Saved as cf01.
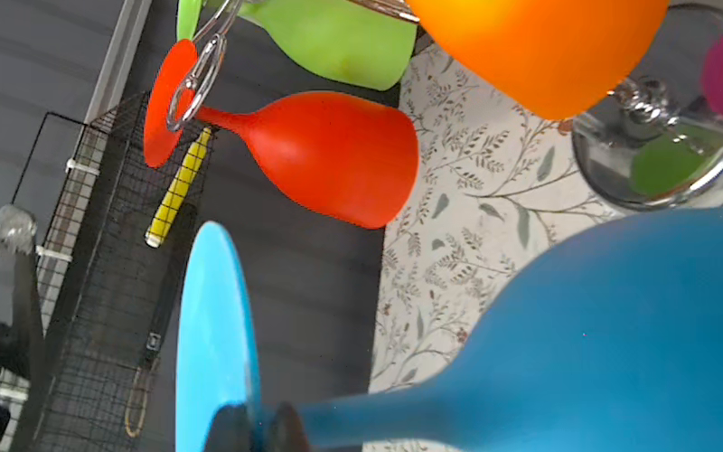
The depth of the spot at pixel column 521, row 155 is 59.3 cm.
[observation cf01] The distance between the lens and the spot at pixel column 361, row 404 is 11.5 cm.
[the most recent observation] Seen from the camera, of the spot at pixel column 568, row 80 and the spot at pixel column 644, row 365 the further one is the spot at pixel column 568, row 80.
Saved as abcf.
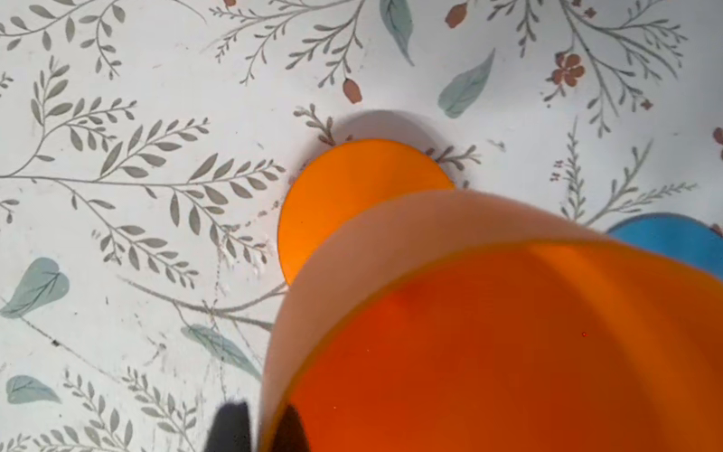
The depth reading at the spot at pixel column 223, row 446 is 8.8 cm.
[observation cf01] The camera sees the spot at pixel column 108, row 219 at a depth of 64.0 cm.
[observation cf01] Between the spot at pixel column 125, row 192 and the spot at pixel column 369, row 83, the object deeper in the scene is the spot at pixel column 125, row 192.
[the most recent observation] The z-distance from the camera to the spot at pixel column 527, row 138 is 26.2 cm.
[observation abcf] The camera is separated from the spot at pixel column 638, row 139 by 26.7 cm.
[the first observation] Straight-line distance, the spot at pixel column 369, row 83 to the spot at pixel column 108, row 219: 34.7 cm.
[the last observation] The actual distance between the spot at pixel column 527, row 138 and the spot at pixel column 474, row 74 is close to 3.3 cm.
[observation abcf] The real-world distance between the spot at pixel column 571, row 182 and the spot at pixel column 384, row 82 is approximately 8.5 cm.
